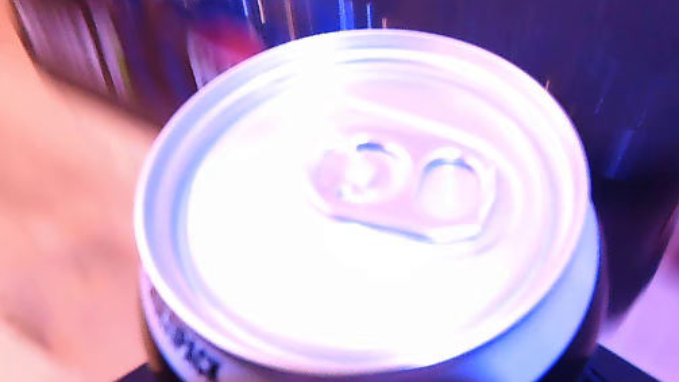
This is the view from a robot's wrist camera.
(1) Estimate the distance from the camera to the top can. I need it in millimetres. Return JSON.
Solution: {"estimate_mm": 84}
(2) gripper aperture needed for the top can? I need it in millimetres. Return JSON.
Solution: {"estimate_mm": 60}
